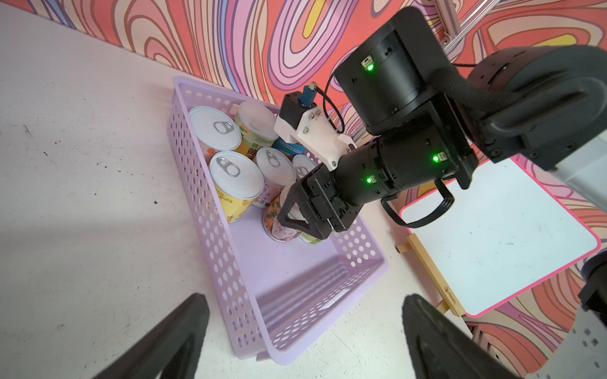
please estimate depth for the orange-and-yellow can at pixel [279, 230]
Report lengths in cm. A rough figure will do. 31 cm
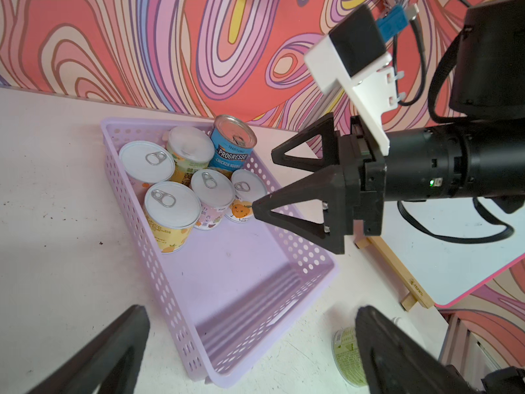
please estimate depth for the taller can at pixel [230, 153]
Report lengths in cm. A rough figure will do. 38 cm
